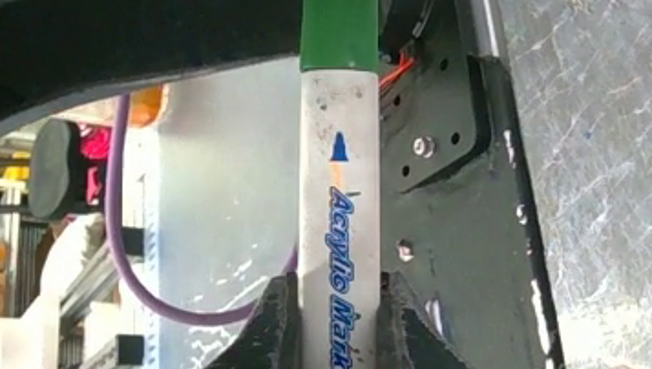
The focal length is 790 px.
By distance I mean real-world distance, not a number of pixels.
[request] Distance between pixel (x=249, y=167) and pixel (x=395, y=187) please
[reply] 8.1 inches.
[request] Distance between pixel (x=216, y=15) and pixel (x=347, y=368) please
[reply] 3.0 inches.
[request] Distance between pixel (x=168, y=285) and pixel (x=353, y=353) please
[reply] 24.2 inches.
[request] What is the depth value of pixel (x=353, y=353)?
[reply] 4.7 inches.
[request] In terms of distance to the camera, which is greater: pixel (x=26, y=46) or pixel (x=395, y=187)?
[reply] Pixel (x=395, y=187).
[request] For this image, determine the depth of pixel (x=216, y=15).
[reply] 6.1 inches.
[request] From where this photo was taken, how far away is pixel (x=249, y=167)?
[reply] 23.2 inches.
